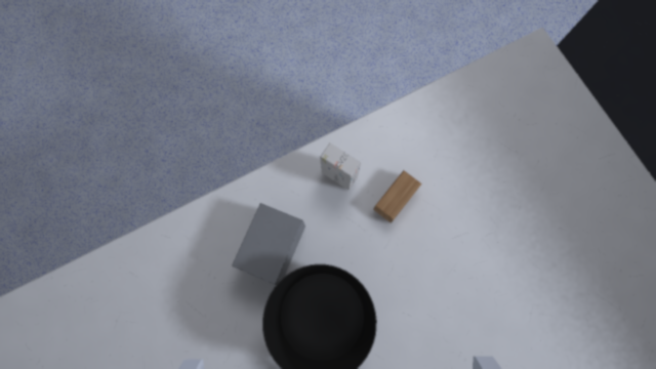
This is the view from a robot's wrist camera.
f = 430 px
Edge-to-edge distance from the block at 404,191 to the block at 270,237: 76 millimeters
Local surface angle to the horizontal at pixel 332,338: 0 deg
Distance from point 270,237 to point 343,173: 96 millimeters
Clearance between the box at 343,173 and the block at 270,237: 60 millimeters
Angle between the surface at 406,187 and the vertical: 90 deg
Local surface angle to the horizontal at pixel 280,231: 0 deg
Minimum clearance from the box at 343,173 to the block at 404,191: 34 millimeters
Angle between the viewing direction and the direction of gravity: 14 deg
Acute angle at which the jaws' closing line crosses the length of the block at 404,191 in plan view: 50 deg
